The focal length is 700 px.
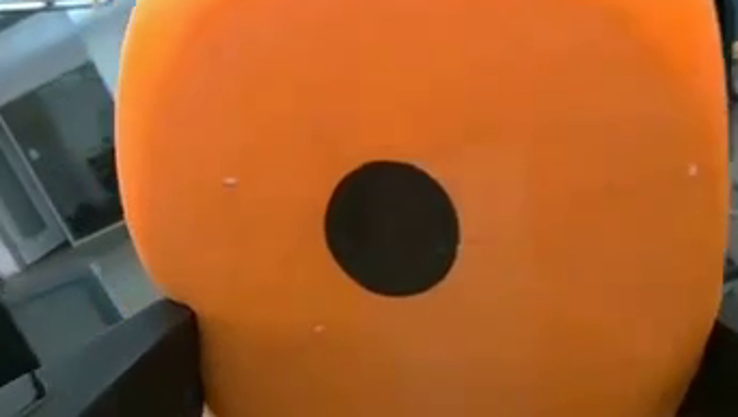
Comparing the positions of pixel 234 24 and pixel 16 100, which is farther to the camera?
pixel 16 100

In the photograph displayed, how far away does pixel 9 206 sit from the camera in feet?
15.346

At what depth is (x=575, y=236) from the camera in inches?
3.24

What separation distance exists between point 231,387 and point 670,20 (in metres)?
0.071

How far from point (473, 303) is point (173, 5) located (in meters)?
0.052

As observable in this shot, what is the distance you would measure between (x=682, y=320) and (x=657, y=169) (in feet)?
0.062

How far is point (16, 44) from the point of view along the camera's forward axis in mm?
4749

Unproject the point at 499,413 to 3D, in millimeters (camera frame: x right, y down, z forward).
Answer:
(17, 26, 90)

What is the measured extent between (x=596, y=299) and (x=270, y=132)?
44mm

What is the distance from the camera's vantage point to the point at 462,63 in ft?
0.261

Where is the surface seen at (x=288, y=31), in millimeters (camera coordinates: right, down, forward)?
(-10, -21, 82)

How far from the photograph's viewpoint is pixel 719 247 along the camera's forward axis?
0.082m

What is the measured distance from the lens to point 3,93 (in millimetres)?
4710

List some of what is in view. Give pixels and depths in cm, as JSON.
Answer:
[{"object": "die", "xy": [413, 124], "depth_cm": 8.2}]

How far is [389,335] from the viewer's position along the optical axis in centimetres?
8.9

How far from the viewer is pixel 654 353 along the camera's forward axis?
0.085 metres

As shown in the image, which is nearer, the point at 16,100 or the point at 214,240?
the point at 214,240

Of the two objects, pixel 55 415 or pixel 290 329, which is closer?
pixel 55 415
